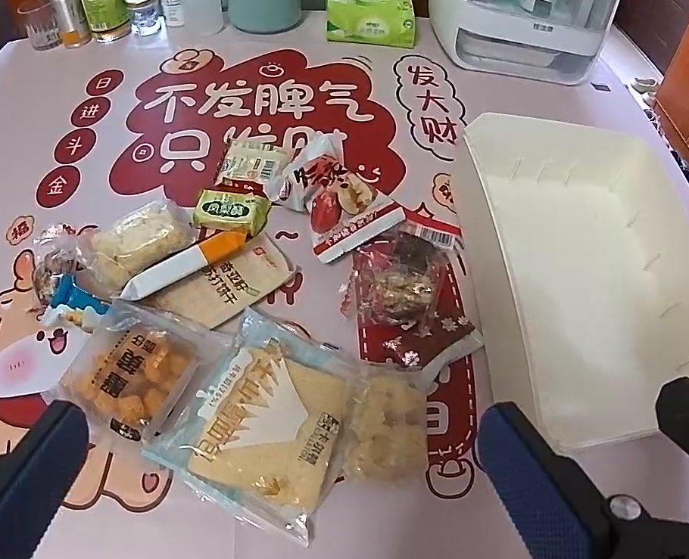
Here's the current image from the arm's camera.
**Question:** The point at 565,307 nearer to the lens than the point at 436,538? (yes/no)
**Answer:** No

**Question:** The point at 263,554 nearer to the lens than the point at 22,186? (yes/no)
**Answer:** Yes

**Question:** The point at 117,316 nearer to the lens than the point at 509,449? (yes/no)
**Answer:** No

